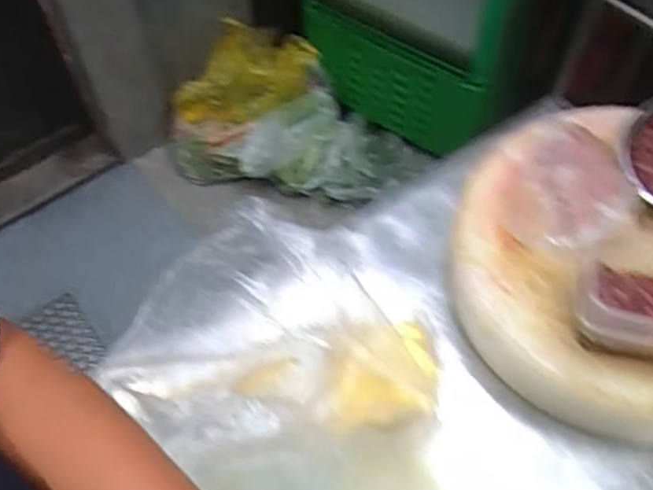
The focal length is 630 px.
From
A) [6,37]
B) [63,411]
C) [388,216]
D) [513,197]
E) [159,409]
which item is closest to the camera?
[63,411]

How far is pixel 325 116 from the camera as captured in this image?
5.847ft

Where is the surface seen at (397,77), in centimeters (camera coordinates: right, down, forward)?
(17.6, -41.6, 166.2)

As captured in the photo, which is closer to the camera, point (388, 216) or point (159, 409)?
point (159, 409)

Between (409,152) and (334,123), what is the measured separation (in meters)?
0.233

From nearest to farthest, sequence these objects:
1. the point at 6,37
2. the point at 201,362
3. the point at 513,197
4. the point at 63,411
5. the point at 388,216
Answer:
the point at 63,411
the point at 201,362
the point at 513,197
the point at 388,216
the point at 6,37

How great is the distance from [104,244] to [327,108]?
0.715 metres

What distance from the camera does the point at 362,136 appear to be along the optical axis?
1.863m

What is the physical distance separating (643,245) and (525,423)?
0.226 metres

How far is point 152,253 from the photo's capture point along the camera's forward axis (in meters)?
1.713

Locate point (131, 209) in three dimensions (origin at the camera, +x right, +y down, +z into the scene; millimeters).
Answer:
(-556, -92, 1785)

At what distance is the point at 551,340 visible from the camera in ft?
2.181

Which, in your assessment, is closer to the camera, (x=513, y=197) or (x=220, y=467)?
(x=220, y=467)

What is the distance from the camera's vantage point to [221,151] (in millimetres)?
1760

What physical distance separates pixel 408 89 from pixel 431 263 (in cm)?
98.7

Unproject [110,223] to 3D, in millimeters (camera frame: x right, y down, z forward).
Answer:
(-605, -52, 1748)

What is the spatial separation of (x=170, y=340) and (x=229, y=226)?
12.8cm

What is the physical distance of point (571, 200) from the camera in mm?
656

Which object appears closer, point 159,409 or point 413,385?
point 159,409

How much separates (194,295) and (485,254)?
32.8cm

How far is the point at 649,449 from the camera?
2.195ft

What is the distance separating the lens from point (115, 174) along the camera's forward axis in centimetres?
185.6

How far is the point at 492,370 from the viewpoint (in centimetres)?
72.7
